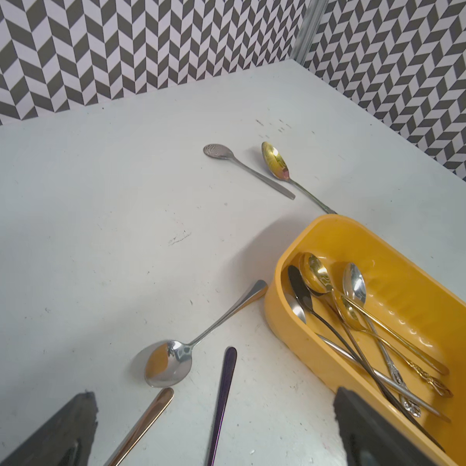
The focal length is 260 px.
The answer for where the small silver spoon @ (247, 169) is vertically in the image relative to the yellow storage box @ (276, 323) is up.
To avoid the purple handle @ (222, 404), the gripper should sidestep left.
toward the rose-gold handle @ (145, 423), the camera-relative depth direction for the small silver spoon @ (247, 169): closer
